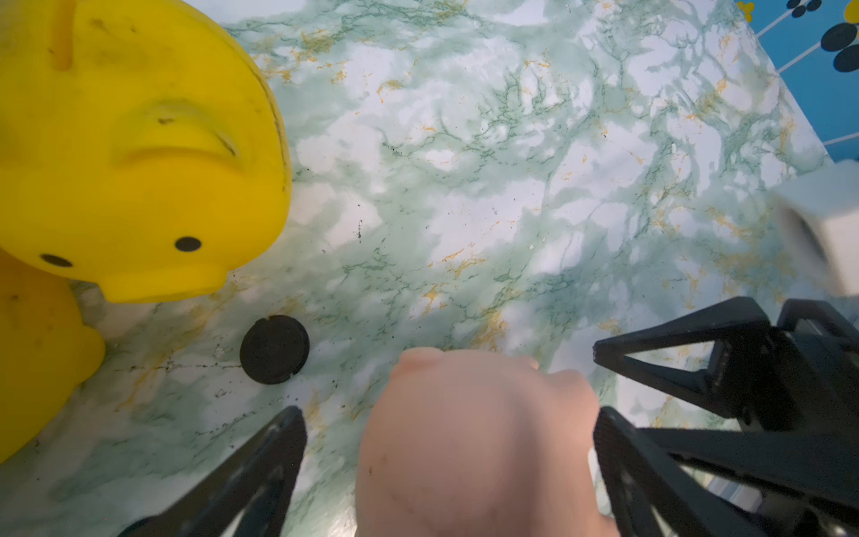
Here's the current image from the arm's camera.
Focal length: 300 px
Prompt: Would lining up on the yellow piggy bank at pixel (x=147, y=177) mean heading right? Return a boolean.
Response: False

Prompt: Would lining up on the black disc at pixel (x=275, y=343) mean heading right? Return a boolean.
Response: False

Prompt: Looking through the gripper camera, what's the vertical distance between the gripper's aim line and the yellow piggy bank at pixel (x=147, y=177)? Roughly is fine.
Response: That's 7 centimeters up, gripper frame.

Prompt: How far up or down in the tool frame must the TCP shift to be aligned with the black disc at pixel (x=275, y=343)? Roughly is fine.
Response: It's 3 centimeters down.

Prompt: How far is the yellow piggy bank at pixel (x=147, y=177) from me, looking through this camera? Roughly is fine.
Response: It's 9 centimeters away.

